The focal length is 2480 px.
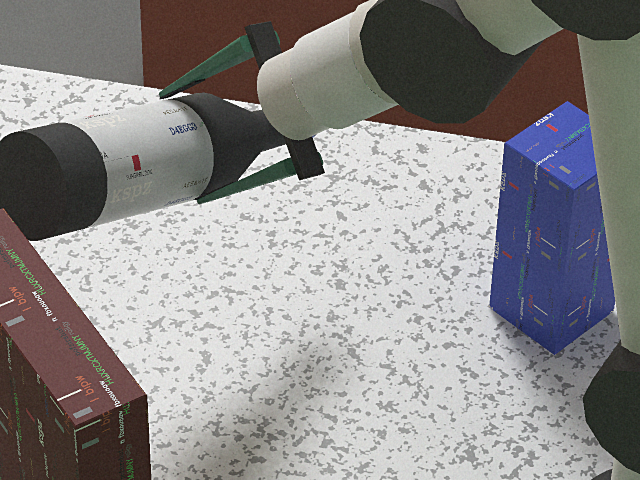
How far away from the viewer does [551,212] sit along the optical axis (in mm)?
1854

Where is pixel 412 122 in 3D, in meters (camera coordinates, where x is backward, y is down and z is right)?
(-3.217, -0.152, 0.120)

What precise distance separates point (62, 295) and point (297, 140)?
0.762ft

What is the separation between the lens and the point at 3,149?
66.95 inches

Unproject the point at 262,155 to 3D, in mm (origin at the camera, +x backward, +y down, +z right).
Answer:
(-2104, -72, -49)

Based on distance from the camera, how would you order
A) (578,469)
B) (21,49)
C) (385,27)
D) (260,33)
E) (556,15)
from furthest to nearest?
(21,49) > (578,469) > (260,33) > (385,27) > (556,15)

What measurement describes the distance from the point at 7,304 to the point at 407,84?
294 mm

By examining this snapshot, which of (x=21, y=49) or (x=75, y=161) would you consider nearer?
(x=75, y=161)

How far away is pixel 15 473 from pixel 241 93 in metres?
1.62

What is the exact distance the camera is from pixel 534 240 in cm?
188.8

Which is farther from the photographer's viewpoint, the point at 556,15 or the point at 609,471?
the point at 609,471

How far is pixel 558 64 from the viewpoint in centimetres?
309.8

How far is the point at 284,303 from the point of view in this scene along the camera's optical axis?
1.98 metres

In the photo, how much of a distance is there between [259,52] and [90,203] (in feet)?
0.52

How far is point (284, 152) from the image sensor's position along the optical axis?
2107mm

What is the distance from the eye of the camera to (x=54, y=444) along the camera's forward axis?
155.5 centimetres

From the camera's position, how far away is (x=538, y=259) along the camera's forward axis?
6.222 ft
